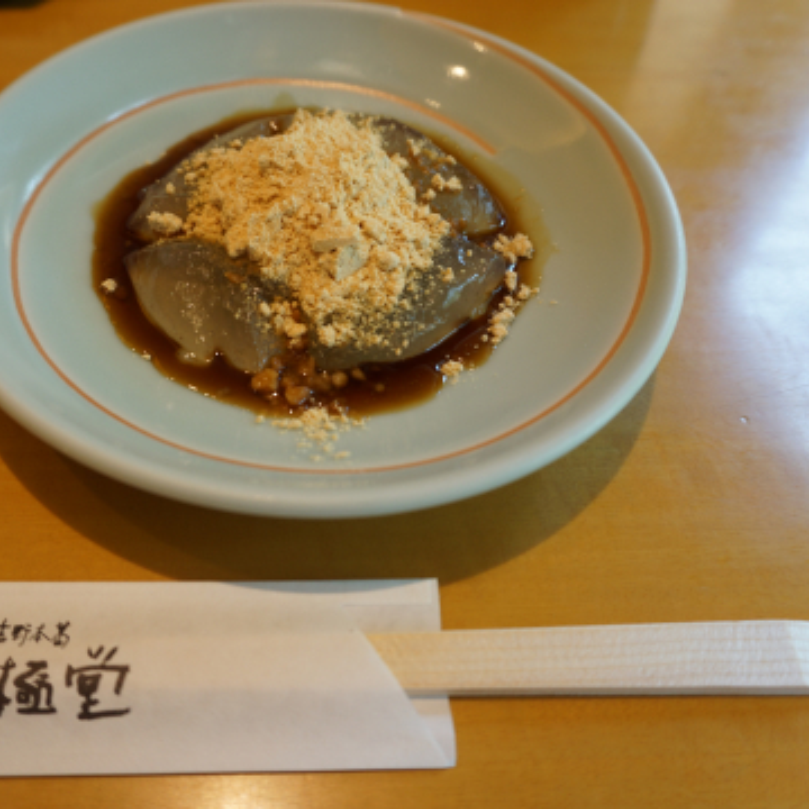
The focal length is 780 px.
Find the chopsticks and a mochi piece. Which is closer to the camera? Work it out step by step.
Chopsticks: at (628, 661), depth ≈ 14.5 cm
Mochi piece: at (428, 306), depth ≈ 19.0 cm
Compare the depths: 14.5 < 19.0
Closer to the camera: chopsticks
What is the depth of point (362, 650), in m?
0.144
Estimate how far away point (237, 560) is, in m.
0.156
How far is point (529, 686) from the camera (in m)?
0.142
